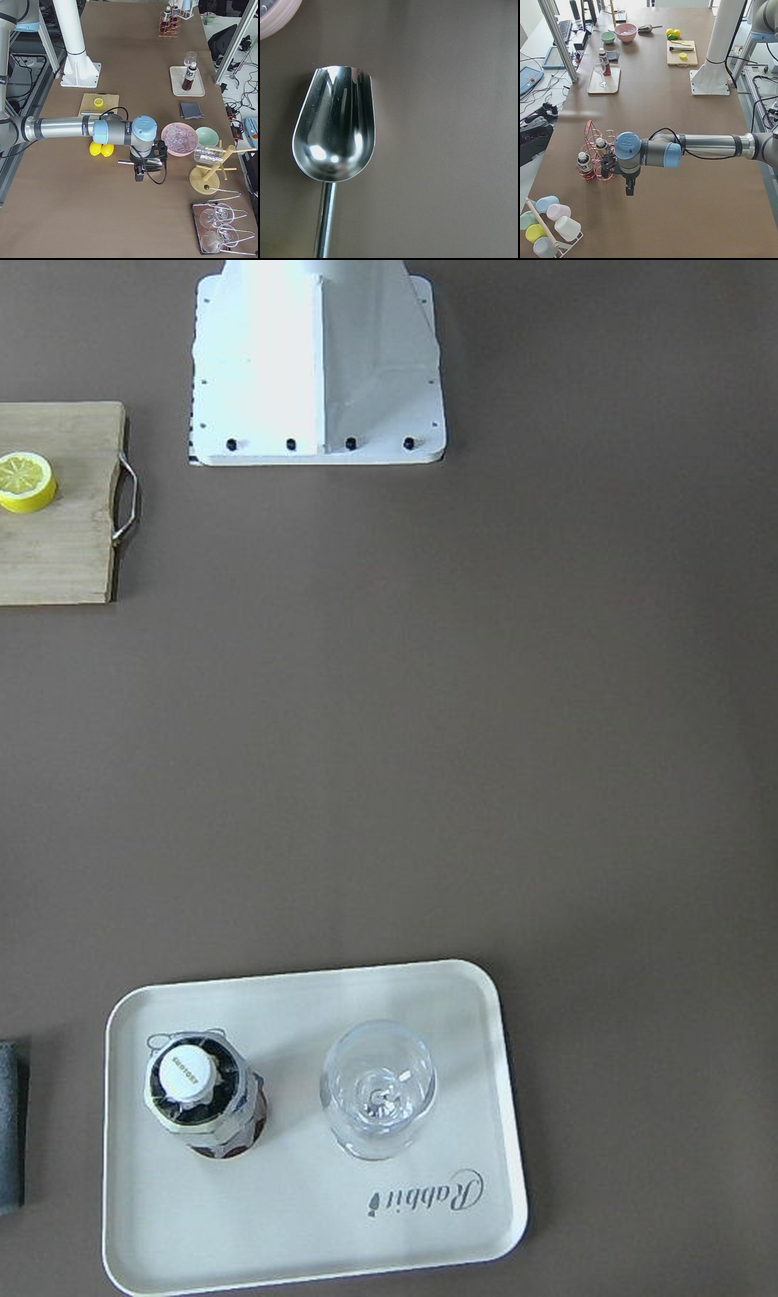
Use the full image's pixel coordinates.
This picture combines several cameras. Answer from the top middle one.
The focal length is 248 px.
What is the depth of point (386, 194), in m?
0.343
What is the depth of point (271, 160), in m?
0.339
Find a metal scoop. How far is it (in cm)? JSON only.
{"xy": [335, 129], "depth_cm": 31.5}
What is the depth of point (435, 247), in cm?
34.7
